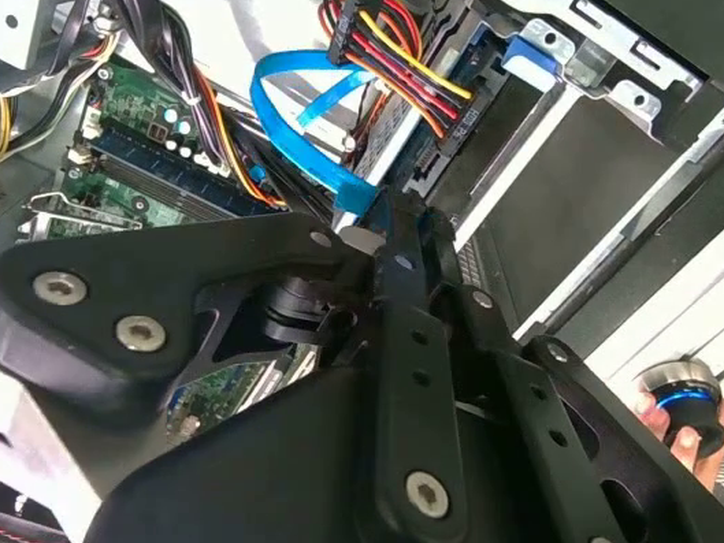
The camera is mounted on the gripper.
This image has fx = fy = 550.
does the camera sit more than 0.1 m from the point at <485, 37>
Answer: Yes.
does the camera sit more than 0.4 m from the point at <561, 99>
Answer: No.
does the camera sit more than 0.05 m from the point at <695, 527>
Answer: Yes.
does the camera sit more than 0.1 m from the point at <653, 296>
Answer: Yes.
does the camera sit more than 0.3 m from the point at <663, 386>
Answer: Yes.
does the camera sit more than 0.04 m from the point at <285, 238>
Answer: Yes.
